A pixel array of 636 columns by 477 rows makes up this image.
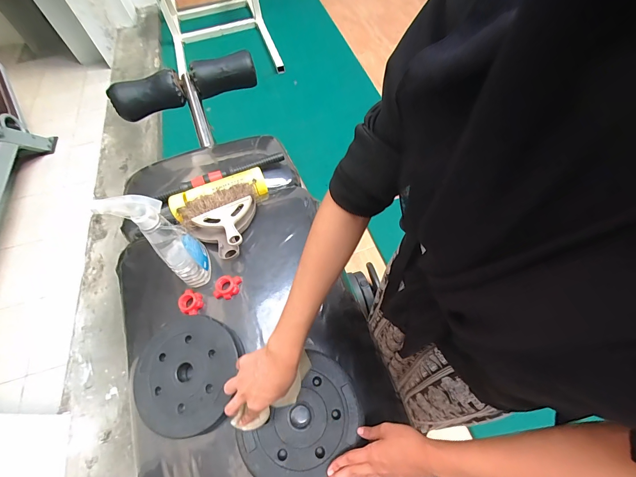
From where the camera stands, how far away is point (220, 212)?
0.655m

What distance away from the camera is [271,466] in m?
0.439

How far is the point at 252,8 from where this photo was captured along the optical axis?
2.117m

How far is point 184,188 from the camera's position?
0.734m

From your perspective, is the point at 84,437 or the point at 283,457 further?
the point at 84,437

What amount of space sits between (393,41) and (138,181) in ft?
5.851

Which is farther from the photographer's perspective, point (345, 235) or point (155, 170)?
point (155, 170)

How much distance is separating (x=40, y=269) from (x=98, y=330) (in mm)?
858

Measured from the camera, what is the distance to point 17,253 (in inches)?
66.72

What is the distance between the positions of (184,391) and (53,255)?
1.782 m

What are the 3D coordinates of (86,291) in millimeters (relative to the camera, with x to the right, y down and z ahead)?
(-963, 221, 1293)

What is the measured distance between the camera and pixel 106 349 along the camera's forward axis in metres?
1.141

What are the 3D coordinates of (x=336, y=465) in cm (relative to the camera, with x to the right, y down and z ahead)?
(2.6, 31.8, 43.4)

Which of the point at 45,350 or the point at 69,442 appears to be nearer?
the point at 69,442

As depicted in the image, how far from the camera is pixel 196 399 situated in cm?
49.2

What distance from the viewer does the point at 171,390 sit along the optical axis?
0.504m

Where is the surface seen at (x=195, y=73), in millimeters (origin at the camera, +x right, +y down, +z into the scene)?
(-421, -568, 1070)

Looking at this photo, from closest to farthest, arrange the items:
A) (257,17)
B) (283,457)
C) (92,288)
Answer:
(283,457) → (92,288) → (257,17)

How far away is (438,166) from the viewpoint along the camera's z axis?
206 mm

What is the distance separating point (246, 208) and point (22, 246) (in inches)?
70.92

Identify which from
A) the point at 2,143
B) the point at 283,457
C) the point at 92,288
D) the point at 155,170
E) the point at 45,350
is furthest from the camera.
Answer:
the point at 2,143

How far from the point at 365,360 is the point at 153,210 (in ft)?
1.610

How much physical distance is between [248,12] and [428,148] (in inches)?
105.60
